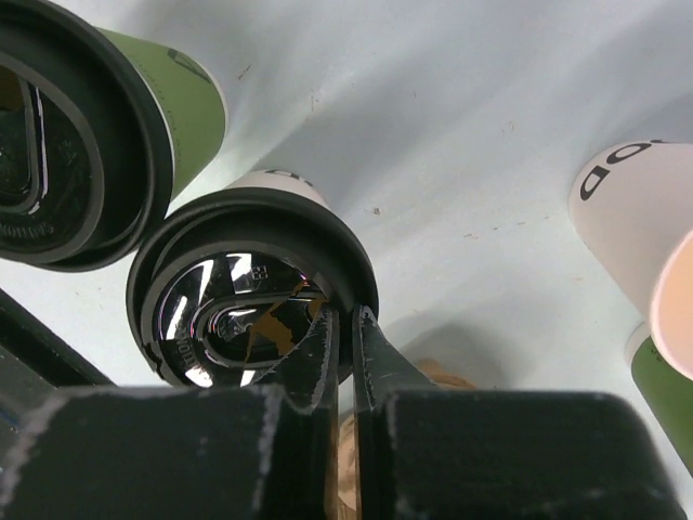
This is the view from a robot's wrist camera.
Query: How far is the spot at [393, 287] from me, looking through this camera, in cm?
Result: 27.2
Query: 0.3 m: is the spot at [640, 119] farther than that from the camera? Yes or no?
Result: No.
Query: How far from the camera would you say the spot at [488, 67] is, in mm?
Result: 213
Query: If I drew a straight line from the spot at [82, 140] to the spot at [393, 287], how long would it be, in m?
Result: 0.192
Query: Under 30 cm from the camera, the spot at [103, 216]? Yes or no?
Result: Yes.
